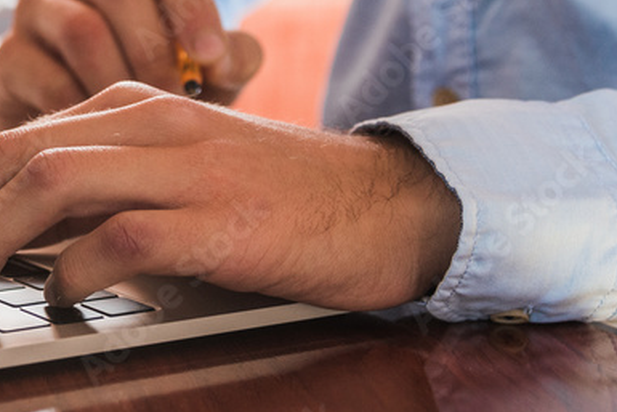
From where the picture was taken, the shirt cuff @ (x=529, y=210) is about 584 mm away.
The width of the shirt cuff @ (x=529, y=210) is 77 mm.
